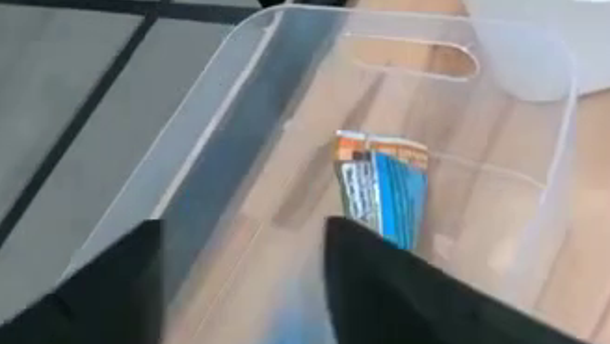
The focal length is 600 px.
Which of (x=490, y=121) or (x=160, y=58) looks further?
(x=160, y=58)

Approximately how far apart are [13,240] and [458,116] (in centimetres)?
158.3

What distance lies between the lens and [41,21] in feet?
7.33

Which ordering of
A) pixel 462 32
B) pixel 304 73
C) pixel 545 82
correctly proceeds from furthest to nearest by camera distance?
1. pixel 304 73
2. pixel 545 82
3. pixel 462 32

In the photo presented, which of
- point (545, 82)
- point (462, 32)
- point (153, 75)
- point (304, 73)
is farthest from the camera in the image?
point (153, 75)

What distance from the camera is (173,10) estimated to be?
1.88 metres

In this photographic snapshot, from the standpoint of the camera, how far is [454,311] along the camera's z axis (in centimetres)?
7.4

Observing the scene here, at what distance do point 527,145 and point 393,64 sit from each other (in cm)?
8.0

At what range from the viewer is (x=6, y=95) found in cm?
204.8

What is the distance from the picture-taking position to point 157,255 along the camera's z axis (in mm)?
89

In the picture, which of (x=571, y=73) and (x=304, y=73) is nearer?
(x=571, y=73)

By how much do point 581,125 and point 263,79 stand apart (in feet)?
0.45

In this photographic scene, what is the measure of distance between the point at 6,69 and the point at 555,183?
2305 mm

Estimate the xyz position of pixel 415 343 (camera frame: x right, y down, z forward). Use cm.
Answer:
(1.3, 2.0, 7.5)

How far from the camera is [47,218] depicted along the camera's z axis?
1586mm

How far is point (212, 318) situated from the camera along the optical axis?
0.917ft

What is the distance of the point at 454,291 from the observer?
0.08 meters

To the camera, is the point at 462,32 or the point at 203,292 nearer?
the point at 462,32

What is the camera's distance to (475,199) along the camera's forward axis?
26.8 centimetres

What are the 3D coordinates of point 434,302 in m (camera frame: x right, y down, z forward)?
(0.015, 0.015, 0.077)

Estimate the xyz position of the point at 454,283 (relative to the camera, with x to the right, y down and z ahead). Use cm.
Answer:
(1.9, 1.4, 8.3)

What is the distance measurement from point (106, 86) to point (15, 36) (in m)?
0.77

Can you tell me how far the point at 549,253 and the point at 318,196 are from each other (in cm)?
9.8
